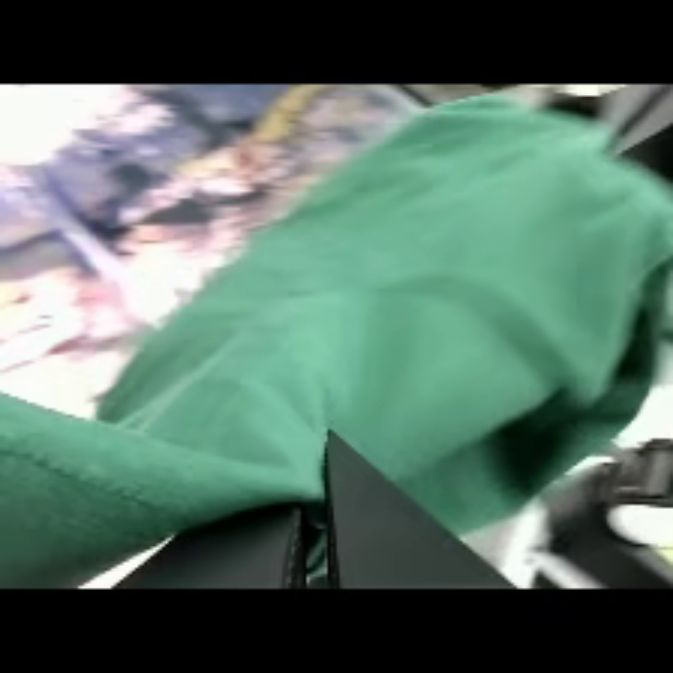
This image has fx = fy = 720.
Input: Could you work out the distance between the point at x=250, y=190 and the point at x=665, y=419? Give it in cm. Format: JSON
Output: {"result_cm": 61.1}
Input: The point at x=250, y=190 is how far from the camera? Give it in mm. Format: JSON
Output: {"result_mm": 890}
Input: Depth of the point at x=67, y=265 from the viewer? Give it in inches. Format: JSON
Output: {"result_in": 28.9}
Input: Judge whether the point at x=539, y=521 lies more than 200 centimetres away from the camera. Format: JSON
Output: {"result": false}
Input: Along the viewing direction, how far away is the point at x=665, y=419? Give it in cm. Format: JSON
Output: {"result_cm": 94.2}
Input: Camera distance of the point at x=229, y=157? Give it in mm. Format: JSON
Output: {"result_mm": 907}
